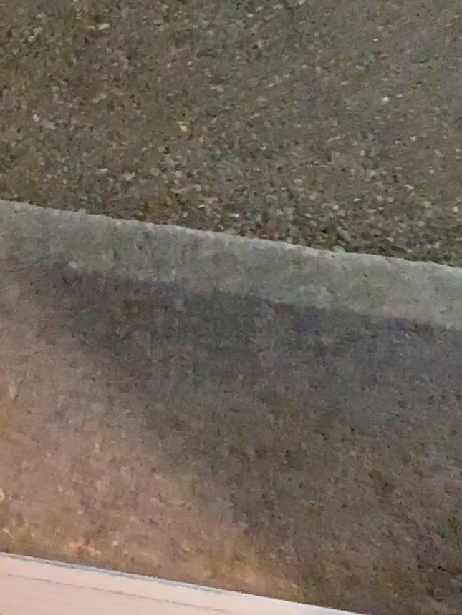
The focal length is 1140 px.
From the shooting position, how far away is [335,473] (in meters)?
1.33

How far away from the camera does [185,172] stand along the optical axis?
67.1 inches

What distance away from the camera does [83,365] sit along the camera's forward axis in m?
1.38

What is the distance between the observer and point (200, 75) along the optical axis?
5.94ft

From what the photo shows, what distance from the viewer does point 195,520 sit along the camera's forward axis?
1.28m

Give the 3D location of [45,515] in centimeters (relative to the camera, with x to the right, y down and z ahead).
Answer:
(-20, 23, 127)

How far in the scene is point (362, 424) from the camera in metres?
1.36

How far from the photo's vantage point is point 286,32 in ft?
6.15

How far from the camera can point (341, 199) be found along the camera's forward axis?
171cm

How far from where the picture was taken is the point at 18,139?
1.72 m
